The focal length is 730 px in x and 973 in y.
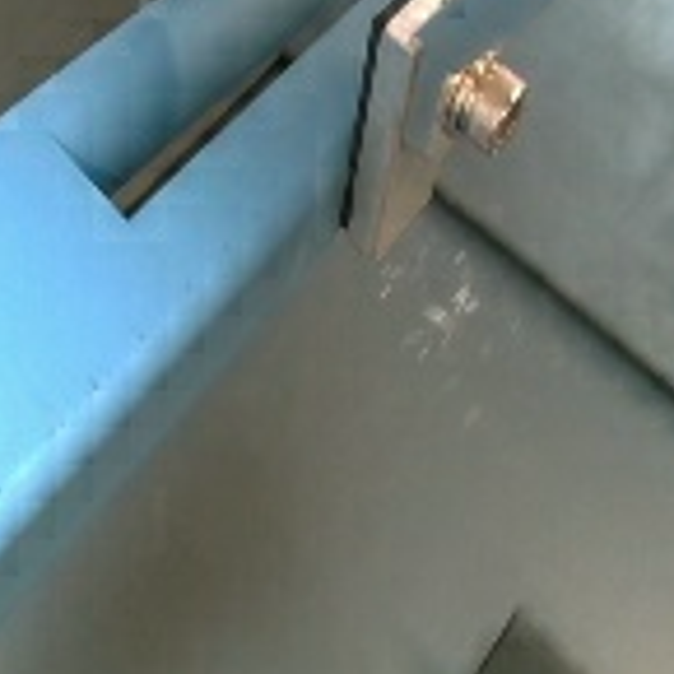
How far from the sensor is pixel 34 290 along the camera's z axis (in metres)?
0.109

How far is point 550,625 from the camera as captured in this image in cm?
29.3

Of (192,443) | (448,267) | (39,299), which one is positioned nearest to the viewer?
(39,299)

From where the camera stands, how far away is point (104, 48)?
13.3cm

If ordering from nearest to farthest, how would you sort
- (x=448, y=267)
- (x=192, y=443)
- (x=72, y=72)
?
(x=72, y=72) < (x=192, y=443) < (x=448, y=267)

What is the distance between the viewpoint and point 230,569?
0.923ft

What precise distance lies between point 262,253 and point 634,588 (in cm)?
23.5

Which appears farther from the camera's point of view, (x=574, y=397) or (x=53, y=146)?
(x=574, y=397)

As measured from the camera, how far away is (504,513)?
30.8 centimetres

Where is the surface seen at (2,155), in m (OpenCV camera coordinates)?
(-0.058, -0.023, 0.118)

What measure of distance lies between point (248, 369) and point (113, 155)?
7.38 inches

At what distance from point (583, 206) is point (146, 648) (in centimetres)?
23.1

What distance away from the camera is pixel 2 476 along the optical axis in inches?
3.72

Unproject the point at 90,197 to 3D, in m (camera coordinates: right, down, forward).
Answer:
(-0.041, -0.018, 0.118)

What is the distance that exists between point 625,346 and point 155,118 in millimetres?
258

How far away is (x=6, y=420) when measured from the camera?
0.099 meters

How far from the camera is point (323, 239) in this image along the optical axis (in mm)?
141

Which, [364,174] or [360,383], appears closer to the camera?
[364,174]

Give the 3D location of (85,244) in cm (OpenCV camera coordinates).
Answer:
(-4.1, -1.1, 11.4)

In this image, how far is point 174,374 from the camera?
0.115 m

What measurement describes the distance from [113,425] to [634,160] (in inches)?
11.19

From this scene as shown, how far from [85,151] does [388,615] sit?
199 mm

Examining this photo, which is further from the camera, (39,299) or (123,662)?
(123,662)
